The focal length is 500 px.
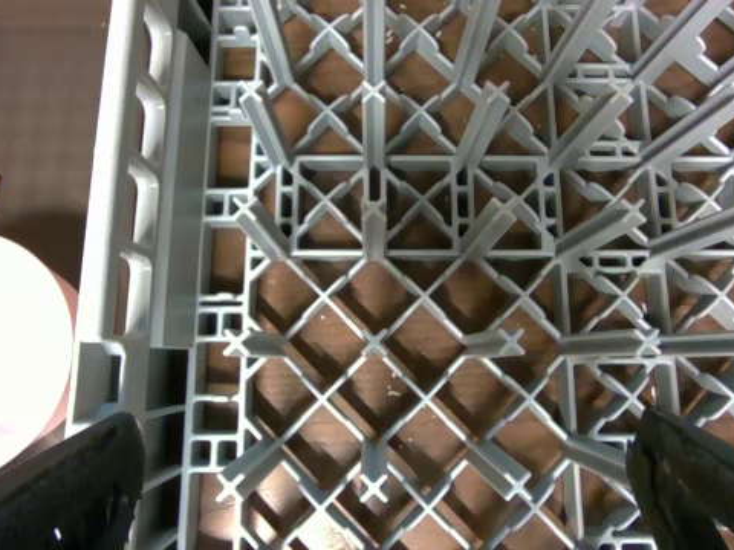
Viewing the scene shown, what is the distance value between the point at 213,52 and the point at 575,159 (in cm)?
21.9

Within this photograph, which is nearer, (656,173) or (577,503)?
(577,503)

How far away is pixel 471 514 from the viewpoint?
0.872 ft

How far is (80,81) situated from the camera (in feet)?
1.012

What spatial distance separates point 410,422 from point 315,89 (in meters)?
0.205

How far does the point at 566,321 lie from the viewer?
0.267 m

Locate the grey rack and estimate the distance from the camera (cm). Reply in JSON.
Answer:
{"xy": [383, 306], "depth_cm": 28.4}

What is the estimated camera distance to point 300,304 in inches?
11.15

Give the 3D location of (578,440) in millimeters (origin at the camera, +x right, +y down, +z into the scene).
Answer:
(110, 86, 255)

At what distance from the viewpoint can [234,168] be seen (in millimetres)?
295

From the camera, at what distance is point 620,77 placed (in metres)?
0.293

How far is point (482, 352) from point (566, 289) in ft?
0.230

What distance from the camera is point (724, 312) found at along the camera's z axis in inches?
10.45

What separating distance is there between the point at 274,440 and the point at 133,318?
9.3cm

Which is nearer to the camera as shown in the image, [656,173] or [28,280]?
[28,280]

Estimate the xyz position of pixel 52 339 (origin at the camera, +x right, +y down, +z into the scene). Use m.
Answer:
(-0.175, 0.036, 0.278)

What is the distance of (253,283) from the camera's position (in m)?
0.274
